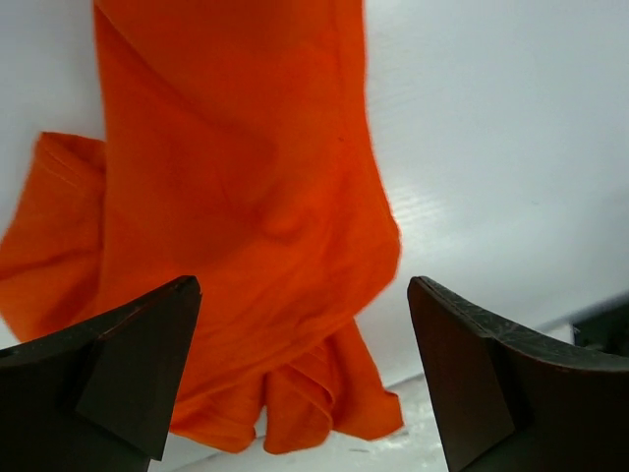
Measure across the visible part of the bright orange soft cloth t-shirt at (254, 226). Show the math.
True size ≈ 22.7 cm
Edge pixels: (11, 226), (395, 226)
Size in pixels = 395 - 11 = 384 px
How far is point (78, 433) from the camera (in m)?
0.075
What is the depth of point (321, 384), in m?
0.239
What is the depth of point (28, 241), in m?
0.210
